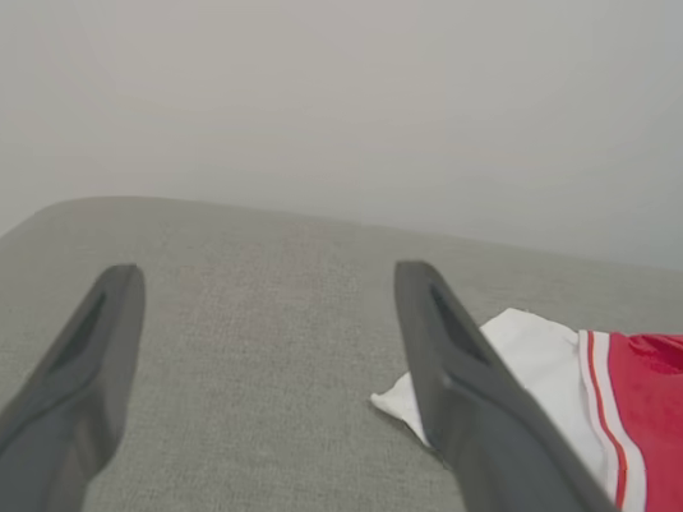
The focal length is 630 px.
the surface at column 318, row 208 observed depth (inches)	32
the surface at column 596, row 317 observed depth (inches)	18
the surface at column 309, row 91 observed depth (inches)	29
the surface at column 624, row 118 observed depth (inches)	29
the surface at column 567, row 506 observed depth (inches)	3
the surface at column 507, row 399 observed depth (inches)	3
